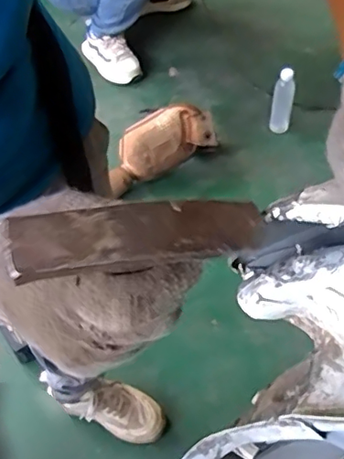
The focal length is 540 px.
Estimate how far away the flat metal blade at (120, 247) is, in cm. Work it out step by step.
Edges: (10, 254), (262, 218)
Actual size ≈ 9.4 cm
Size in the image = √((262 - 10)² + (254 - 218)²) = 255 px
Depth = focal length · actual size / size in the image = 540 · 9.4 / 255 = 19.9 cm
